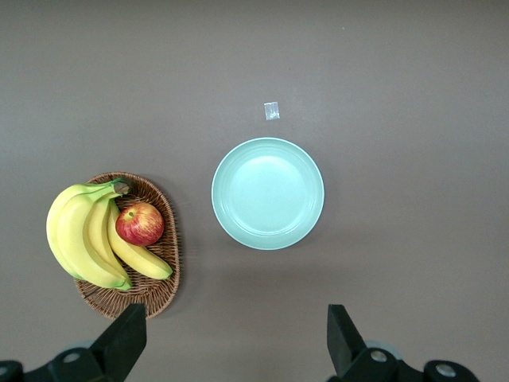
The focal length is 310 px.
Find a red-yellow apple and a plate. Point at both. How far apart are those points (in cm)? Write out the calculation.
Red-yellow apple: pixel (140, 223), depth: about 51.1 cm
Plate: pixel (267, 183), depth: about 55.6 cm
Difference across the image: about 22.3 cm
Depth difference = 55.6 - 51.1 = 4.5 cm
Distance = sqrt(difference across the image^2 + depth difference^2) = sqrt(22.3^2 + 4.5^2) = 22.7 cm
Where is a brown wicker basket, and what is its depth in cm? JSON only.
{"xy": [156, 294], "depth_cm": 58.2}
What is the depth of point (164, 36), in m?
0.548
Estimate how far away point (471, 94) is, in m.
0.524
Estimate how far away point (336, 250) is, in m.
0.564
